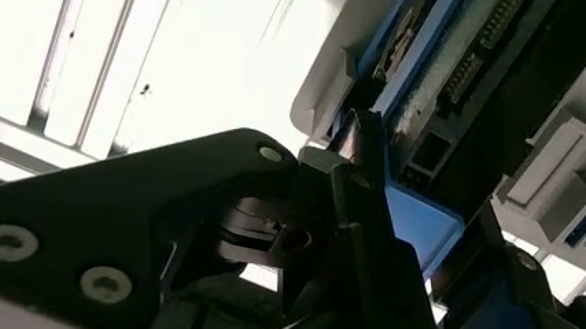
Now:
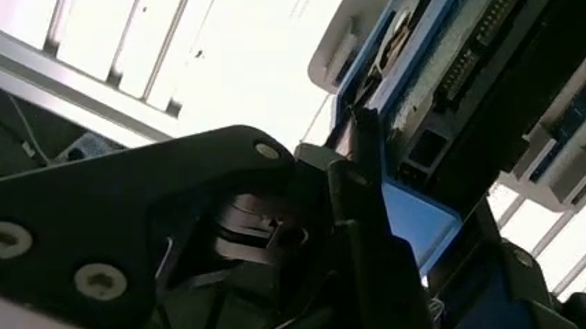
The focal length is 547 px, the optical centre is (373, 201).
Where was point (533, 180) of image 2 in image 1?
[569, 243]
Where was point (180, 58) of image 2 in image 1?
[121, 94]
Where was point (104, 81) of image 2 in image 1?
[24, 125]
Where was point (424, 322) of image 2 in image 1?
on the gripper
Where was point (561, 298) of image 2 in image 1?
out of view
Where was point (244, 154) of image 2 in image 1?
on the gripper
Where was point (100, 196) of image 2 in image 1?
on the gripper
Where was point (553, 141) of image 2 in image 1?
out of view
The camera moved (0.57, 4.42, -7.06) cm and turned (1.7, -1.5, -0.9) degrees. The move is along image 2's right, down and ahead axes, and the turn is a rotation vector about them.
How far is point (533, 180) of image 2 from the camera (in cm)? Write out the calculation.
Same point in image 1: (569, 243)
Lens distortion: small
Corrected for the turn = (569, 243) rotated by (-1.7, 1.5, 0.9) degrees = (585, 263)
Disparity in y = 263 - 180 = 83 px
Pixels from centre = 263 - 201 = 62 px
Depth = (focal length * move down - pixels from centre * move ahead) / disparity = (547 * 4.42 - 62 * (-7.06)) / 83 = (2417.74 - (-437.72)) / 83 = 2855.46 / 83 = 34.4 cm
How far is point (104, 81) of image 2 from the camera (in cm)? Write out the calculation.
Same point in image 1: (24, 125)
Lens distortion: small
Corrected for the turn = (24, 125) rotated by (-1.7, 1.5, 0.9) degrees = (46, 137)
Disparity in x = 46 - 104 = -58 px
Pixels from centre = 46 - 373 = -327 px
Depth = (focal length * move right - pixels from centre * move ahead) / disparity = (547 * 0.57 - (-327) * (-7.06)) / (-58) = (311.79 - 2308.62) / (-58) = -1996.83 / (-58) = 34.4 cm
